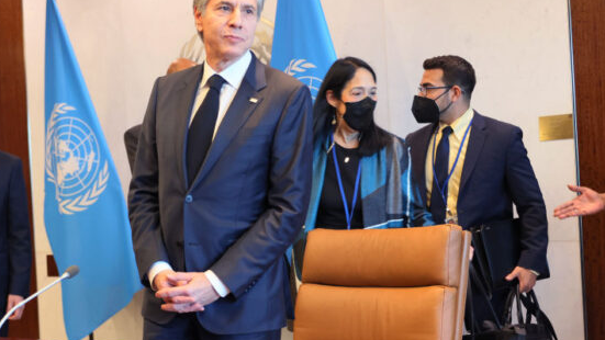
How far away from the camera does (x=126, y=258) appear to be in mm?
4682

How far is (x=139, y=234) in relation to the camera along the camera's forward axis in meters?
2.46

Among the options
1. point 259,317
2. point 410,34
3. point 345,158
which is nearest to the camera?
point 259,317

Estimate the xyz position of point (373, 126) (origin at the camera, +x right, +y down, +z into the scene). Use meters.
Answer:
(0.30, -0.18, 3.53)

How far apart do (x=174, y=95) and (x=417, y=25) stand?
7.03ft

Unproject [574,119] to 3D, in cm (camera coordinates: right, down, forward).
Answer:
(127, -24, 399)

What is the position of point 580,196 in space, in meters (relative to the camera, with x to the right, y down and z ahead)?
(1.06, 0.10, 3.26)

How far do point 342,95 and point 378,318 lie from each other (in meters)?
1.72

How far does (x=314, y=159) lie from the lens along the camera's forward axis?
3533mm

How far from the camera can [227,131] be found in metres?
2.40

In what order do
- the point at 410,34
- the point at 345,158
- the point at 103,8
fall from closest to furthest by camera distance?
the point at 345,158 < the point at 410,34 < the point at 103,8

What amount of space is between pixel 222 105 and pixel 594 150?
217cm

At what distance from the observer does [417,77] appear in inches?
172

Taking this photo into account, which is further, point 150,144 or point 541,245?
point 541,245

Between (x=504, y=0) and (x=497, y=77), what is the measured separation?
1.22 ft

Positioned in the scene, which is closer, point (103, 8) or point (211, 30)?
point (211, 30)

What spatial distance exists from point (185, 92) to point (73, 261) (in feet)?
8.15

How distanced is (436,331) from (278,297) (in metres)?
0.62

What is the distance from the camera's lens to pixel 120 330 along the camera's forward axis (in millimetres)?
5603

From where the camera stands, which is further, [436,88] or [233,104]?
[436,88]

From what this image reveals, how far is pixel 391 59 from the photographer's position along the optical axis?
445cm

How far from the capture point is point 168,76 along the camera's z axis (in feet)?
8.63

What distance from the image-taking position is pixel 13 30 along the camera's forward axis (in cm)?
622
